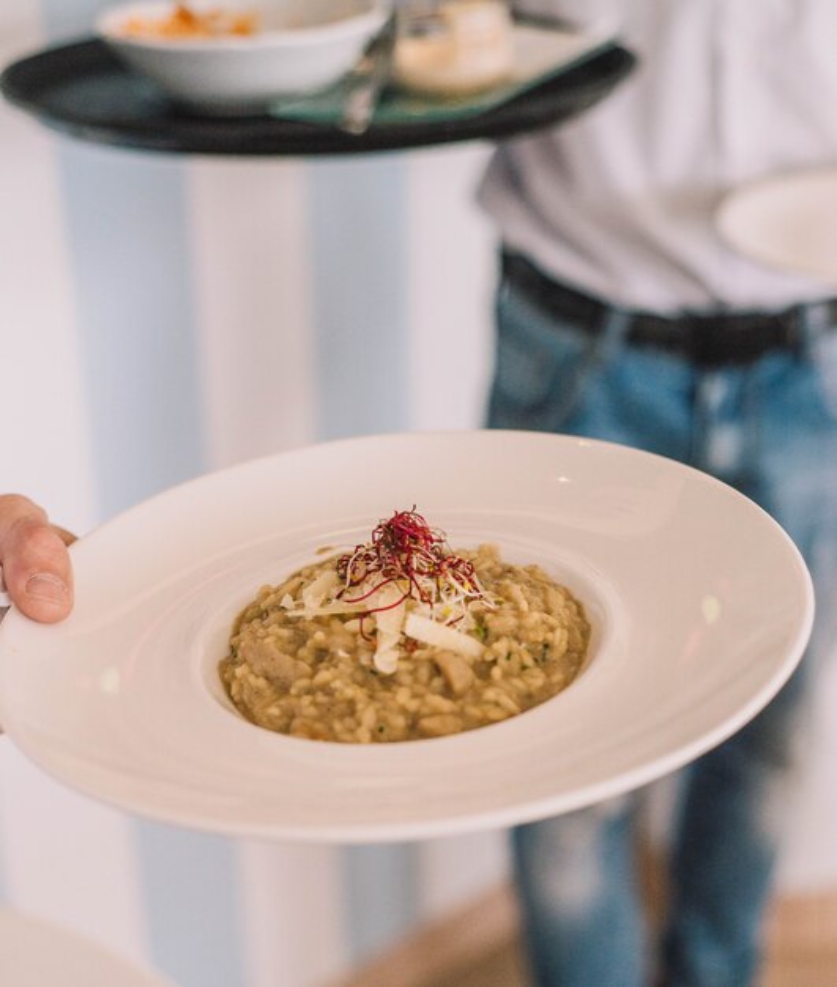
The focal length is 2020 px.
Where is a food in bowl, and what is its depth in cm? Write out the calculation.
Location: (402, 642)
Edges: (223, 661), (585, 620)
Span in the image = sqrt((585 - 223)^2 + (661 - 620)^2) = 364 px
Actual span: about 12.7 cm
Distance from the camera = focal length * actual span / span in the image = 2020 * 12.7 / 364 = 70.5 cm
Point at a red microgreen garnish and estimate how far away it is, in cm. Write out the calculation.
Location: (409, 565)
Edges: (341, 557), (475, 573)
Span in the image = sqrt((475 - 341)^2 + (573 - 557)^2) = 135 px
Actual span: about 4.9 cm
Distance from the camera = focal length * actual span / span in the image = 2020 * 4.9 / 135 = 73.3 cm
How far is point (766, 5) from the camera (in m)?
1.021
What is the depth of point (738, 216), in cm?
94.2
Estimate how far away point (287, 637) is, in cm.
70.8
